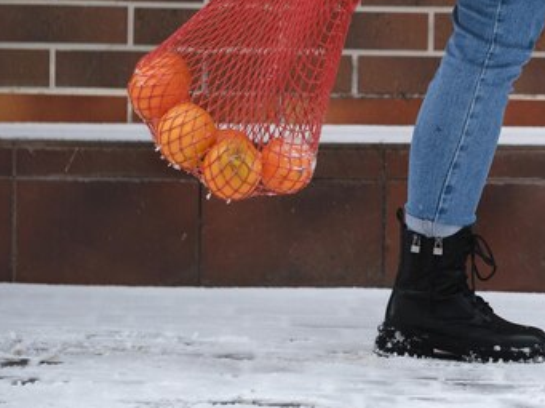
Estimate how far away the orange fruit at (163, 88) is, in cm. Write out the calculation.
Edges: (130, 102), (187, 62)
Actual size ≈ 13.3 cm
Size in pixels = √((187 − 130)² + (102 − 62)²) = 70 px
Focal length ≈ 3200 px
Distance from the camera = focal length × actual size / size in pixels = 3200 × 13.3 / 70 = 608.0 cm
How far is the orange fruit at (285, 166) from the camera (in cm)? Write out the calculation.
Edges: (286, 138), (286, 195)
Actual size ≈ 10.6 cm
Size in pixels = 195 − 138 = 57 px
Distance from the camera = focal length × actual size / size in pixels = 3200 × 10.6 / 57 = 595.1 cm
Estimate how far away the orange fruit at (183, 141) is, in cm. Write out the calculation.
Edges: (203, 108), (169, 163)
Actual size ≈ 12.0 cm
Size in pixels = √((203 − 169)² + (163 − 108)²) = 65 px
Distance from the camera = focal length × actual size / size in pixels = 3200 × 12.0 / 65 = 590.8 cm
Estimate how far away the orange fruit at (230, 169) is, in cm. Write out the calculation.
Edges: (230, 129), (230, 201)
Actual size ≈ 13.4 cm
Size in pixels = 201 − 129 = 72 px
Distance from the camera = focal length × actual size / size in pixels = 3200 × 13.4 / 72 = 595.6 cm
